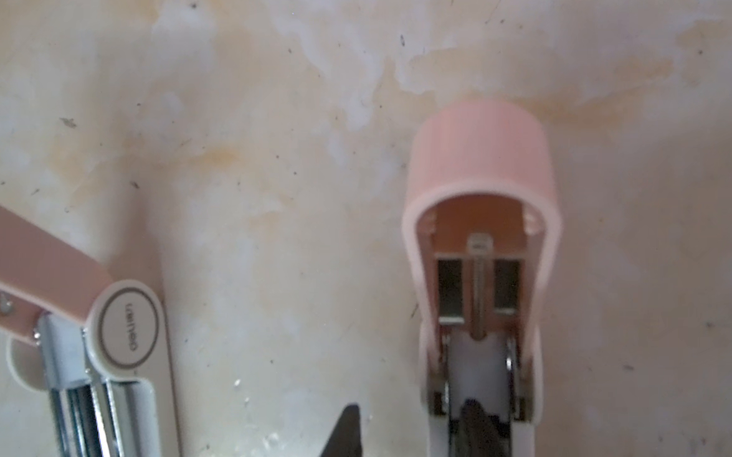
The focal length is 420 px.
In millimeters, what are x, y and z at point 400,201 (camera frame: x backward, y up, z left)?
(-123, 8, -11)

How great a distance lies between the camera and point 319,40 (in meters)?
0.129

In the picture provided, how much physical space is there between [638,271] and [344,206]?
3.28 inches

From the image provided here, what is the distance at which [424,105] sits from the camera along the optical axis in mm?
121

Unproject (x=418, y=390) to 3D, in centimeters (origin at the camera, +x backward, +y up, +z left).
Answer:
(-12.1, -4.2, -1.6)

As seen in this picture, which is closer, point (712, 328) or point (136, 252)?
point (712, 328)

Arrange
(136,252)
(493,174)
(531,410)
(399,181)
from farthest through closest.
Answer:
(136,252) > (399,181) > (531,410) > (493,174)

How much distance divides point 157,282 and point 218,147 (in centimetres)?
4.6

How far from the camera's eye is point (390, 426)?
0.124 meters

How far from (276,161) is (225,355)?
5.8cm

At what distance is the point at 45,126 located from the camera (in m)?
0.155

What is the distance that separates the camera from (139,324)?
132 mm

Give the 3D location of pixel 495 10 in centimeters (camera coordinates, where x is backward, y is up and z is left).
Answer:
(-11.6, 6.0, -3.8)

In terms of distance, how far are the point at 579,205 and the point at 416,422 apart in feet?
0.240

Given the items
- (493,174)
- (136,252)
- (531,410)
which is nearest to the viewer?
(493,174)

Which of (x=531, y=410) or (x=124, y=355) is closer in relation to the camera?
(x=531, y=410)

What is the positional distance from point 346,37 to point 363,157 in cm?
3.6

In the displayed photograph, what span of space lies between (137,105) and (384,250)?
9.6cm

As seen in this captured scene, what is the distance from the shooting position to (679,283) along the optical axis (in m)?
0.104

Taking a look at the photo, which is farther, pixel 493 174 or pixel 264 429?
pixel 264 429

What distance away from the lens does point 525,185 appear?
0.050 meters

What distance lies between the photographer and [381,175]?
4.90 inches

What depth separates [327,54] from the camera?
12.9 centimetres
